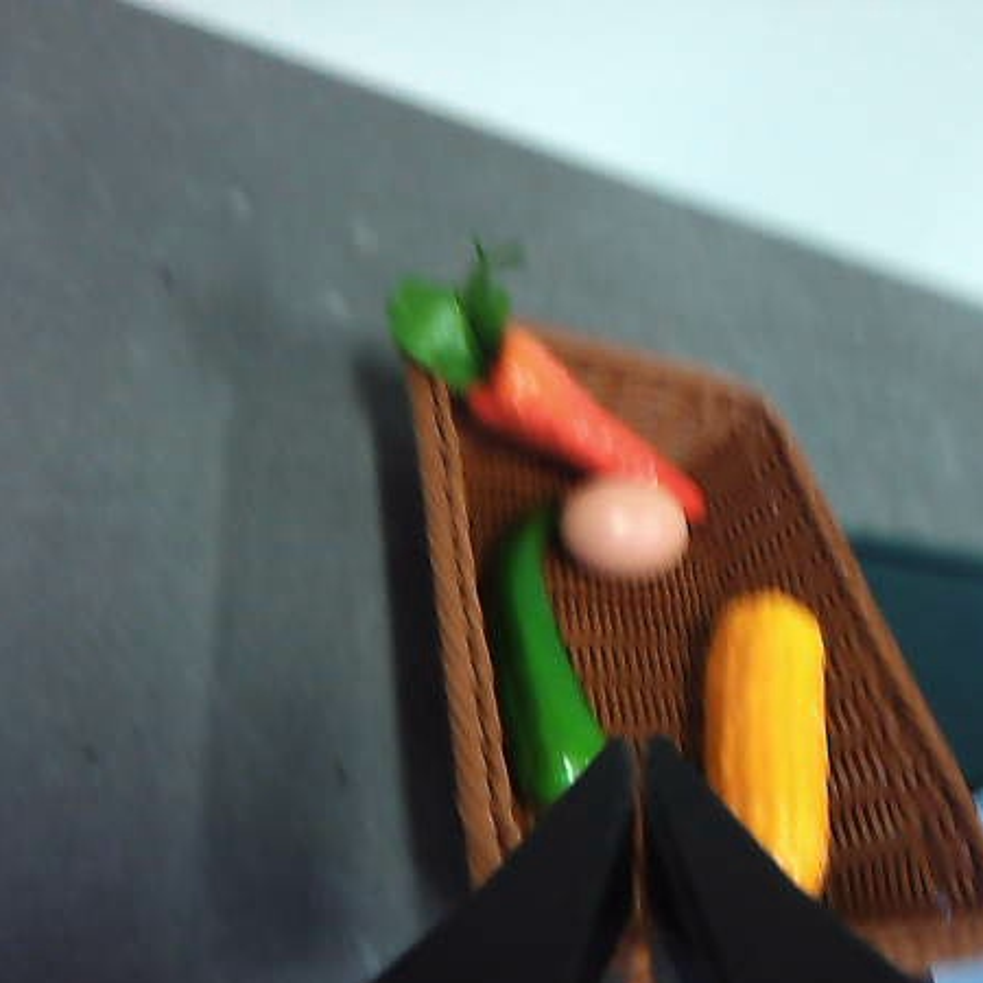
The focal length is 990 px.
> If I tell a helper to swap the green pepper seen at x=538, y=684 with the corn seen at x=774, y=732, in which direction would they carry the corn seen at x=774, y=732 across the image, left or right?
left
> If the corn seen at x=774, y=732 were pushed sideways toward the image's nearest edge, would it go left or right?
right
> Is the horizontal gap from the basket seen at x=896, y=839 to the right edge bigger than half the image width?
no
